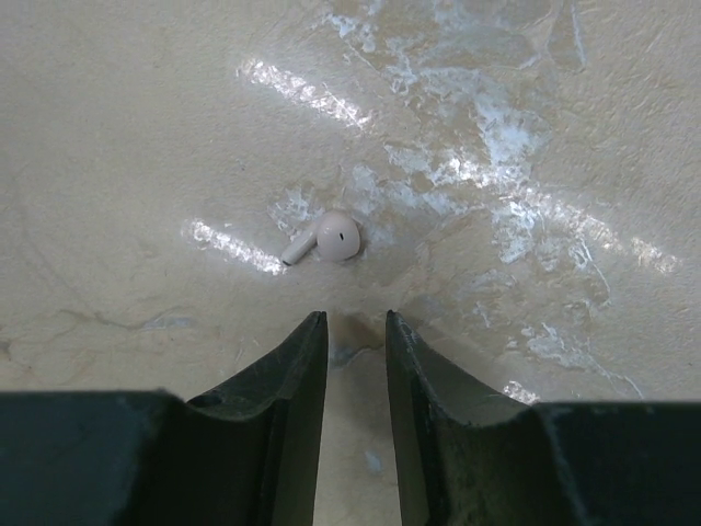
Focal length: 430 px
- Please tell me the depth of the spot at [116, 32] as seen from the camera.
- The depth is 0.169 meters.
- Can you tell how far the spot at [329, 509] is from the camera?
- Somewhere near 0.176 meters.
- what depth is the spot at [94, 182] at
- I'd estimate 0.178 meters.
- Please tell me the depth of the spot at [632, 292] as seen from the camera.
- Roughly 0.145 meters.
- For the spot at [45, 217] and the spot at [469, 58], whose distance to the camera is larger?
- The spot at [45, 217] is further away.
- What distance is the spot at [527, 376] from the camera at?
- Maybe 0.155 meters.
